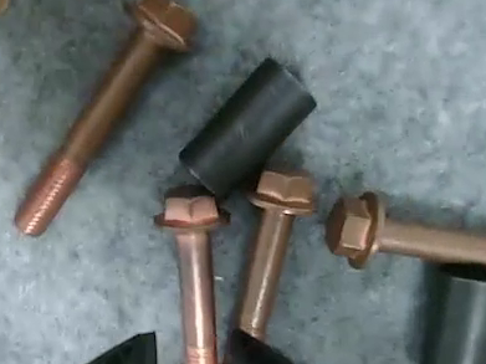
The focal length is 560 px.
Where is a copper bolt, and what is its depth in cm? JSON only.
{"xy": [165, 24], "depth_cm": 13.6}
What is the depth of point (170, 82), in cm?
15.4
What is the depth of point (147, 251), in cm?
16.7
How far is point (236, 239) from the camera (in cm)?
16.4
